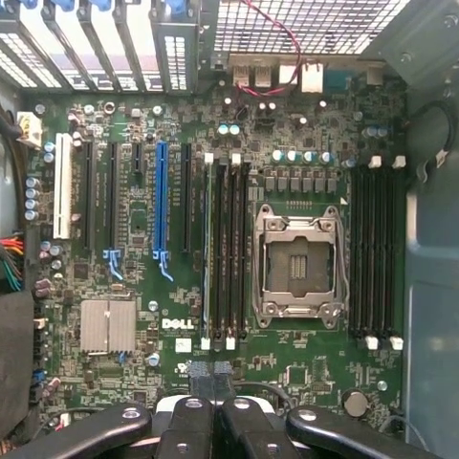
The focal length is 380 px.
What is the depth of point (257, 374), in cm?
31.7
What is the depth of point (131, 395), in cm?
31.7
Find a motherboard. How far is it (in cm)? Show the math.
Pixel: (211, 222)
Edges: (42, 245), (402, 249)
Size in pixels = √((402 - 42)² + (249 - 245)²) = 360 px
True size ≈ 30.4 cm
Depth = focal length · true size / size in pixels = 380 · 30.4 / 360 = 32.1 cm
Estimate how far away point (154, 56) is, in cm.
25.5
